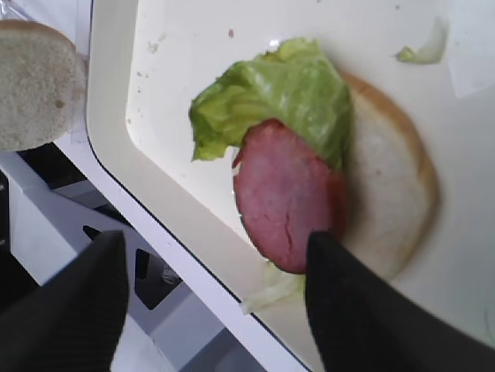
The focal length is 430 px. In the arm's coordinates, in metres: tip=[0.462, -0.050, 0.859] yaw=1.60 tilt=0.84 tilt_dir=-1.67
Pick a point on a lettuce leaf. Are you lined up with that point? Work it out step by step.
Lettuce leaf: pixel (290, 84)
Where the gripper would land if lowered straight down: (325, 211)
Gap right in the image ≈ -0.015 m
Gap up in the image ≈ 0.043 m
Image right, in the arm's axes = (cos(yaw), sin(yaw)) = (cos(1.60), sin(1.60)) = (-0.029, 1.000)
Image up, in the arm's axes = (-sin(yaw), cos(yaw)) = (-1.000, -0.029)
Move = gap right × image right + gap up × image up = -0.015 × (-0.029, 1.000) + 0.043 × (-1.000, -0.029) = (-0.043, -0.016) m
Target = tip + move = (0.462, -0.050) + (-0.043, -0.016) = (0.419, -0.066) m
Distance to move = √((-0.043)² + (-0.016)²) = 0.046 m
Lined up (within 0.02 m)? 0.046 ≥ 0.02, so no
